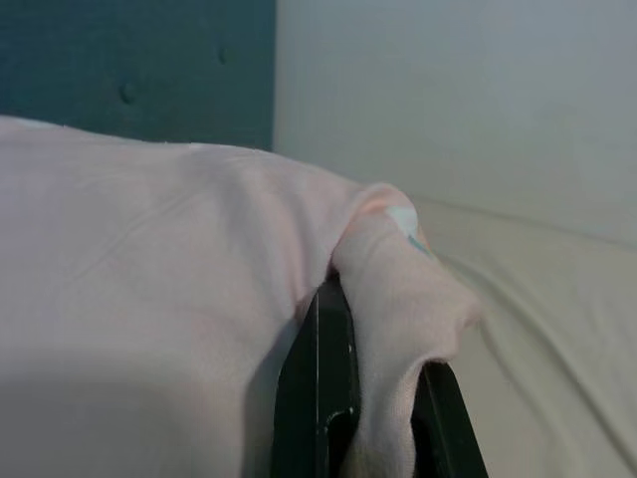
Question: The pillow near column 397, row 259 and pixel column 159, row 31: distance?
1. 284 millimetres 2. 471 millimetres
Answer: 2. 471 millimetres

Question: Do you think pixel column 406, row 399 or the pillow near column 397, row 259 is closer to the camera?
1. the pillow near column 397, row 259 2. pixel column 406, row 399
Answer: 2. pixel column 406, row 399

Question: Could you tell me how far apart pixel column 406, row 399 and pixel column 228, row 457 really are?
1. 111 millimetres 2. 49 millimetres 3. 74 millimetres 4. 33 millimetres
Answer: 4. 33 millimetres

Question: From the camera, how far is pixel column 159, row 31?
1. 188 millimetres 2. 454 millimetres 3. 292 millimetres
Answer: 2. 454 millimetres

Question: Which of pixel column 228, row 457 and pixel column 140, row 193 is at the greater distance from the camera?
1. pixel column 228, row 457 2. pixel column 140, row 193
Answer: 2. pixel column 140, row 193

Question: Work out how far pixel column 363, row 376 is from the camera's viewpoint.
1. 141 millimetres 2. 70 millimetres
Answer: 2. 70 millimetres

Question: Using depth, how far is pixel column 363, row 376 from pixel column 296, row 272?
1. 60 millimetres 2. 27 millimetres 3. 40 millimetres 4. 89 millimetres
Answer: 3. 40 millimetres

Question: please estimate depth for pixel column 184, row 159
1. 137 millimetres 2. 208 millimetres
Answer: 1. 137 millimetres

